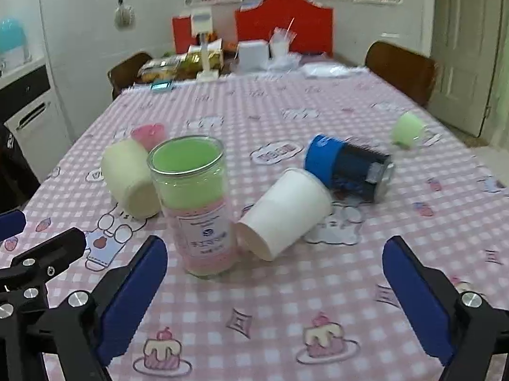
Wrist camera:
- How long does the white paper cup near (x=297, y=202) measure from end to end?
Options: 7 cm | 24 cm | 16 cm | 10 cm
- 10 cm
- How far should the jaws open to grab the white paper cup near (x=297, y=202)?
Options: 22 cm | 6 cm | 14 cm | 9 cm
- 6 cm
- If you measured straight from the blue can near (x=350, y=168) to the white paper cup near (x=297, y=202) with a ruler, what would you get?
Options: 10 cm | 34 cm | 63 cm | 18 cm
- 10 cm
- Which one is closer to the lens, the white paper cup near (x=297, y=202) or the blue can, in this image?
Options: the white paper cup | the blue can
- the white paper cup
